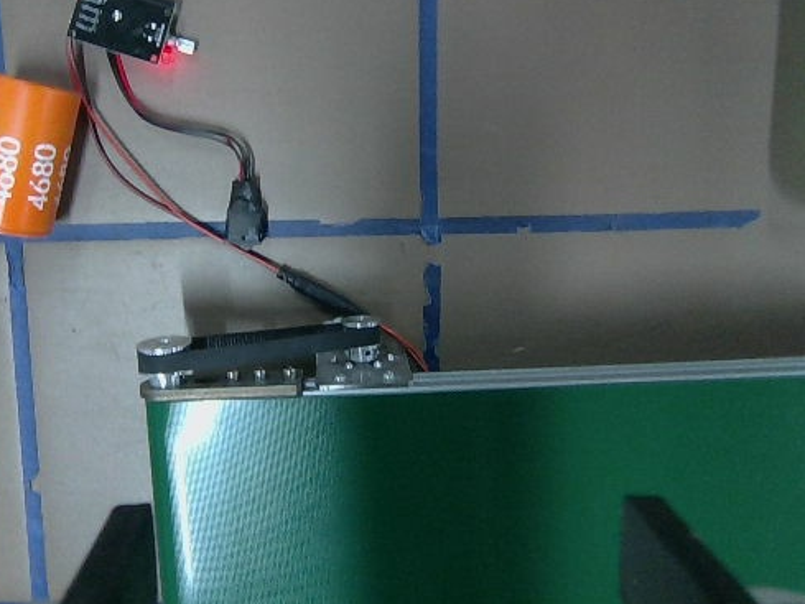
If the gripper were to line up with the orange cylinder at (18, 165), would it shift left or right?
I'm going with left.
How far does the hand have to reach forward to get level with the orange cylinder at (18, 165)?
Around 250 millimetres forward.
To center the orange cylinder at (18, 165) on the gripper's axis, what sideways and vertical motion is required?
Shift 174 millimetres left and 71 millimetres up.
